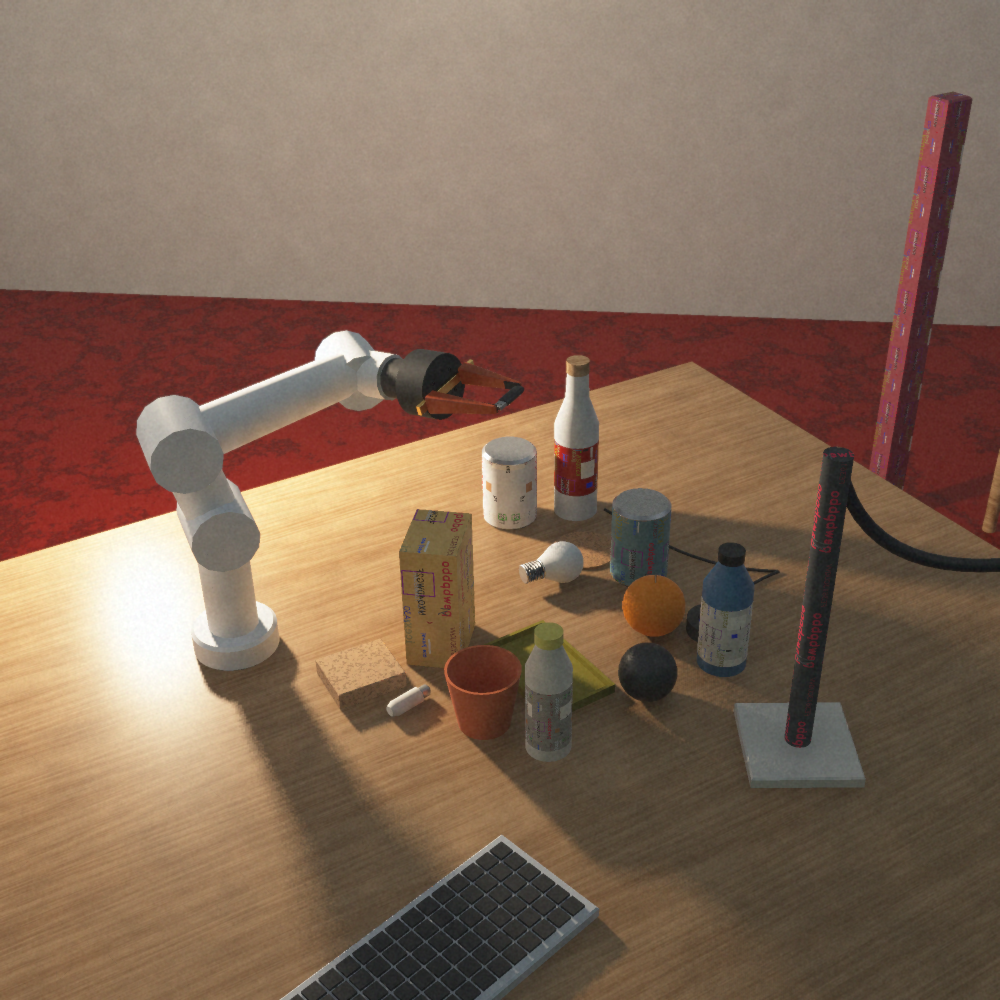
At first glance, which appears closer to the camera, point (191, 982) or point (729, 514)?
point (191, 982)

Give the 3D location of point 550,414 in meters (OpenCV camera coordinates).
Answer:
(0.080, -0.136, 2.039)

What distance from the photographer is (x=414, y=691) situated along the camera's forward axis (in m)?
1.45

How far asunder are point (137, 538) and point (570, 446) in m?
0.60

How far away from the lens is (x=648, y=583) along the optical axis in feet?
5.02

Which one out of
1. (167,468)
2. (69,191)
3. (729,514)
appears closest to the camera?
(167,468)

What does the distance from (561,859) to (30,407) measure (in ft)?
8.45

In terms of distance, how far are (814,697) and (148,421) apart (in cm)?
76.2

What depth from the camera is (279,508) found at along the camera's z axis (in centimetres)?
181.5

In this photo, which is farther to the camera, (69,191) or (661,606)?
(69,191)

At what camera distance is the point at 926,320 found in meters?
2.62

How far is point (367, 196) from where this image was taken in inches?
148.52

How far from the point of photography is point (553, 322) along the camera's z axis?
3.81 metres

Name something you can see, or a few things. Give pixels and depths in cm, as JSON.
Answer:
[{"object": "bottle", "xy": [548, 696], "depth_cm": 132.8}, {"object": "plug", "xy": [509, 397], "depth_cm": 152.8}]

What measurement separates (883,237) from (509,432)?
6.792ft

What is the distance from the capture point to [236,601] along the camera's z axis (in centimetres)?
148.6

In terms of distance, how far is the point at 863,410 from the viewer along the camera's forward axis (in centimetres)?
331.5

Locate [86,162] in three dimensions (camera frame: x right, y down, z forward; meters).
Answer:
(-1.232, -1.006, 3.828)
